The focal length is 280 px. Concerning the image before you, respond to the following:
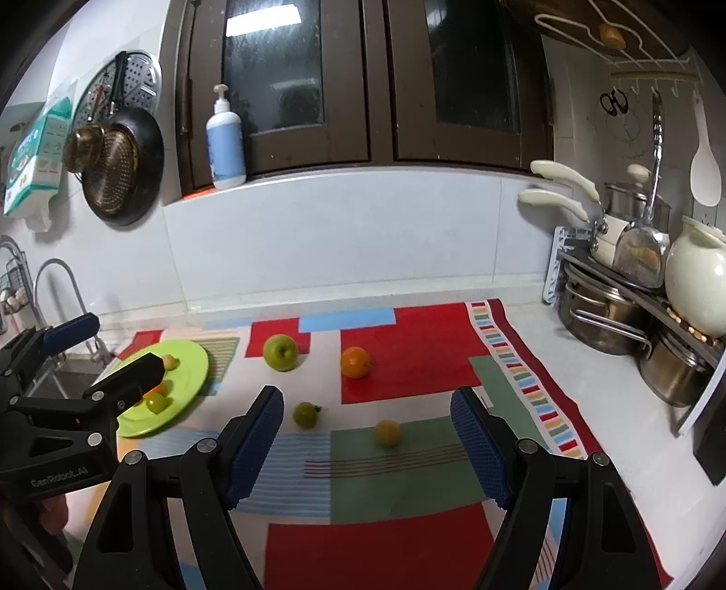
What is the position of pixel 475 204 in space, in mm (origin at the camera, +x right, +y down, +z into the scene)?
(184, -182, 425)

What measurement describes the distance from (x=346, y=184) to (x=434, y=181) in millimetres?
140

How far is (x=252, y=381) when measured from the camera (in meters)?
0.353

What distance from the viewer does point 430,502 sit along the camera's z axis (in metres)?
0.201

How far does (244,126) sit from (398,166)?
29.3cm

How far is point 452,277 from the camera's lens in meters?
0.489

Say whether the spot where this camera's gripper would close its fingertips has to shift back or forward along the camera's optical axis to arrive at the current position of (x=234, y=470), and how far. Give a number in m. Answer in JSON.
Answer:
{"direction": "back", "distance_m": 0.064}

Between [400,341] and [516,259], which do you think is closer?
[400,341]

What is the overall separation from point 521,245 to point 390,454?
1.438 feet

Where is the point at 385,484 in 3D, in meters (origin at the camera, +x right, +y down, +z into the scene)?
(0.017, 0.159, 0.223)

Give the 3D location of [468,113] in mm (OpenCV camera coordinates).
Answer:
(191, -372, 403)

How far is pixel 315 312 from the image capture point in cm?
47.3

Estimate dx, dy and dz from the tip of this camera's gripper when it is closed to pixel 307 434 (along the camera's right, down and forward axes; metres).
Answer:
(-0.066, 0.096, 0.150)

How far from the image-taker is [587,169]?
0.381 metres

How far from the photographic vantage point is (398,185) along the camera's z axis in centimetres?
40.3

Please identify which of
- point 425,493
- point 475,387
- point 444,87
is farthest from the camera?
point 444,87

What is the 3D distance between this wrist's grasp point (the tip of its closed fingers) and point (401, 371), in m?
0.238

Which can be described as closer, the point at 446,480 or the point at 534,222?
the point at 446,480

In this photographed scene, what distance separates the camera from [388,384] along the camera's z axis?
344mm

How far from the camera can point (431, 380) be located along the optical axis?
1.125ft

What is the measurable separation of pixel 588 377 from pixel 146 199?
0.762 metres

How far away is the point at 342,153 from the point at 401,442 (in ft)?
1.474

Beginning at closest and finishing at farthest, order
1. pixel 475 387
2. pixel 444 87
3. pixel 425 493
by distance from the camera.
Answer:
pixel 425 493 → pixel 475 387 → pixel 444 87

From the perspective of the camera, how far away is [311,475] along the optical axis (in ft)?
0.763

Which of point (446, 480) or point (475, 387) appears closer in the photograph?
point (446, 480)

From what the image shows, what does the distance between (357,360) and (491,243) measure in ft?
1.060

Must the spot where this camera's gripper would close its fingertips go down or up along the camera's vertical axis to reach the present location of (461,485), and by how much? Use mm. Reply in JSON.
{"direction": "down", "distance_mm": 123}
